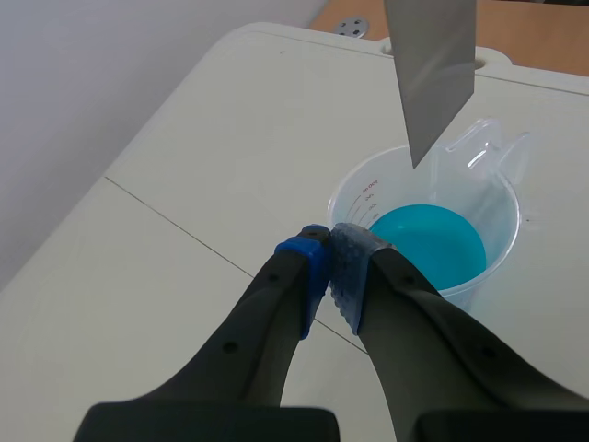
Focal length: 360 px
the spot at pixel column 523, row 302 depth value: 226mm
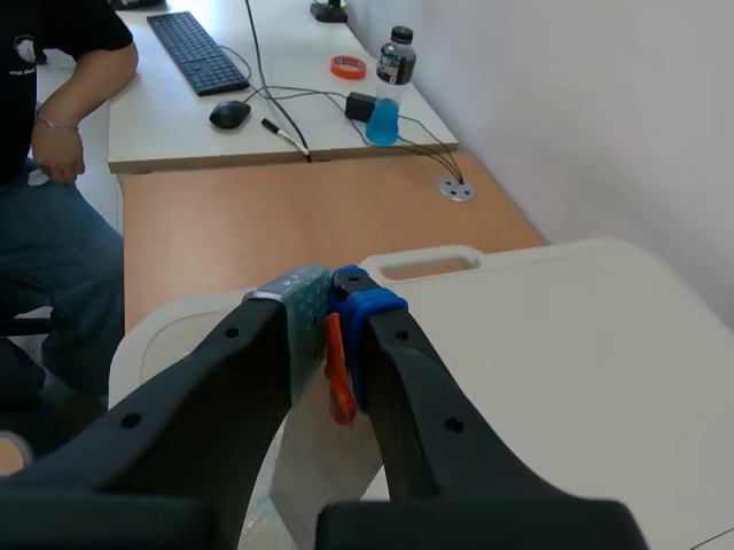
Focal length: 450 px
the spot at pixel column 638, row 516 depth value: 299mm
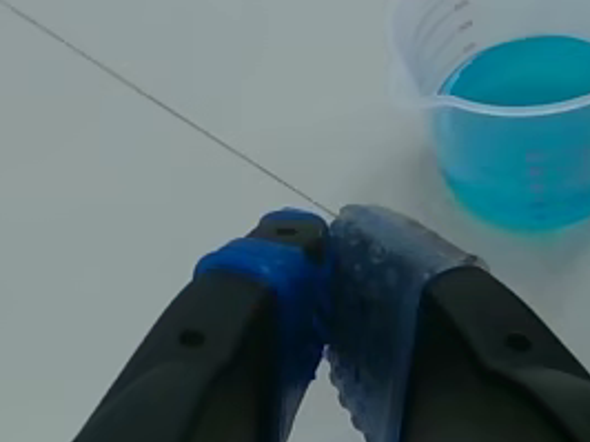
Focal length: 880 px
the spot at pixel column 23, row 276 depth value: 402mm
